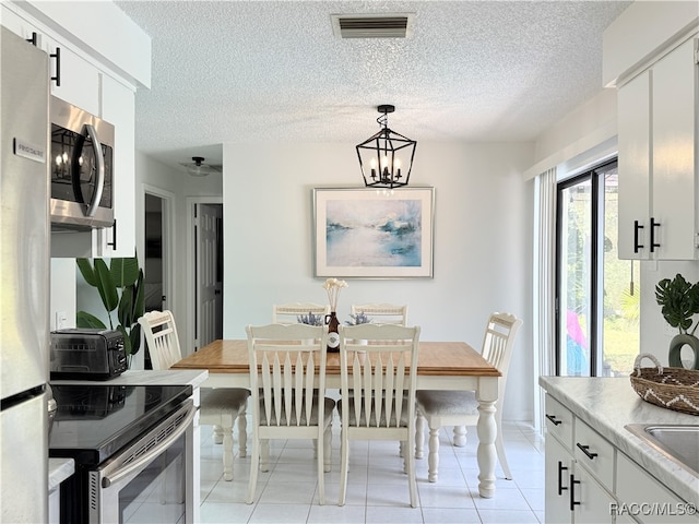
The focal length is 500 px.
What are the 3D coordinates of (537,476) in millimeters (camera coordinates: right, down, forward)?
(1230, 1401, 3273)

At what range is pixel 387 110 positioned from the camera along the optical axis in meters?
3.46

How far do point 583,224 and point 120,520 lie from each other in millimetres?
3525

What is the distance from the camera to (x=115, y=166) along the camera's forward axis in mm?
2219

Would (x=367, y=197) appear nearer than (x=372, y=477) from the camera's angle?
No

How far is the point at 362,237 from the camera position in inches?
180

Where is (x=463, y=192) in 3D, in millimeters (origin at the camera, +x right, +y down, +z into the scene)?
(1047, -636, 4602)

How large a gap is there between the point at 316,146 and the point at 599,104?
2.38m

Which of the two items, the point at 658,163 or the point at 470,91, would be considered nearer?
the point at 658,163

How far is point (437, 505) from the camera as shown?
287cm

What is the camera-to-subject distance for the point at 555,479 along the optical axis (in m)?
2.00

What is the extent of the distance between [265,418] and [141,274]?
95.1 inches

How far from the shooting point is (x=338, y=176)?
4.63m

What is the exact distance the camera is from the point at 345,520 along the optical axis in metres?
2.72

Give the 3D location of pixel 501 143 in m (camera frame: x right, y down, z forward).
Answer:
(1.40, -1.09, 4.59)

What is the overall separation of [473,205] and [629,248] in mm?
2557

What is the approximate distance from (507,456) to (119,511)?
2.96 metres

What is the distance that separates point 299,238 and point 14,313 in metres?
3.73

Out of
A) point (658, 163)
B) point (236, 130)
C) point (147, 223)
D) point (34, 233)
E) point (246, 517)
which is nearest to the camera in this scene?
point (34, 233)

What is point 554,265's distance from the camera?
4.11 metres

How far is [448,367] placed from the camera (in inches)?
115

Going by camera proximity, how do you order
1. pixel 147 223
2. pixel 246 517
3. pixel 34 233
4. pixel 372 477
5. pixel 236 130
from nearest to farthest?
pixel 34 233 < pixel 246 517 < pixel 372 477 < pixel 236 130 < pixel 147 223
